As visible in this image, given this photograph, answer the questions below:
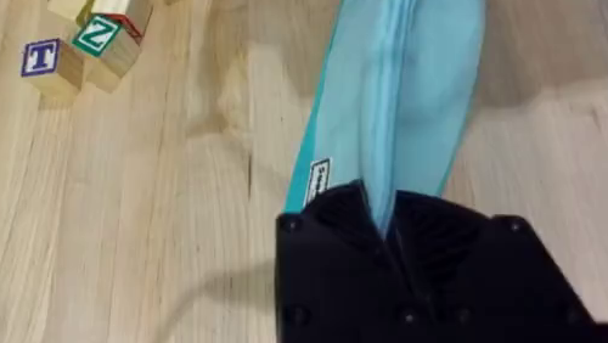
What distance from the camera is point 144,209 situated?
0.962ft

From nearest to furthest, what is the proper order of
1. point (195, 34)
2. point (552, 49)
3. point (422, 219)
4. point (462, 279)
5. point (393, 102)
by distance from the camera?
point (462, 279)
point (422, 219)
point (393, 102)
point (552, 49)
point (195, 34)

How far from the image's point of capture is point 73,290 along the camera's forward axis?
0.28 m

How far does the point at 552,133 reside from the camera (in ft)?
0.91

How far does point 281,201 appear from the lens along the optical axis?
0.28 meters

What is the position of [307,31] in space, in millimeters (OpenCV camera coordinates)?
(2, -102, 321)

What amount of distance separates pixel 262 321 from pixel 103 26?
232 mm

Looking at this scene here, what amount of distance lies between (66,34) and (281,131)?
194mm

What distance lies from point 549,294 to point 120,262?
0.822 feet

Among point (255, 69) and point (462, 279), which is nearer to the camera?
point (462, 279)

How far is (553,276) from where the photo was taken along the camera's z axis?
0.12 meters

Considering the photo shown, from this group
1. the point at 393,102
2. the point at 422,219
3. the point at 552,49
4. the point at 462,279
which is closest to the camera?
the point at 462,279

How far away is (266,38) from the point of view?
32.4 centimetres

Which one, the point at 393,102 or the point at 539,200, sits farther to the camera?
the point at 539,200

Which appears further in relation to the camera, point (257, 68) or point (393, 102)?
point (257, 68)

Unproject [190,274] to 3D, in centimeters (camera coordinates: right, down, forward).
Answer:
(-7.2, 6.5, 27.6)

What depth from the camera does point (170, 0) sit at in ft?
1.13

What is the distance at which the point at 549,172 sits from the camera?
0.887 ft

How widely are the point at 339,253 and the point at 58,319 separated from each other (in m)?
0.24

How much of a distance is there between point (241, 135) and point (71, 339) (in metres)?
0.17

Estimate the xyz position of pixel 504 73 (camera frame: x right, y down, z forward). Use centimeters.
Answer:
(12.6, -6.2, 29.3)

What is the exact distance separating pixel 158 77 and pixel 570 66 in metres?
0.28

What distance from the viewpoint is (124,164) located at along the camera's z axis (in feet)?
1.00
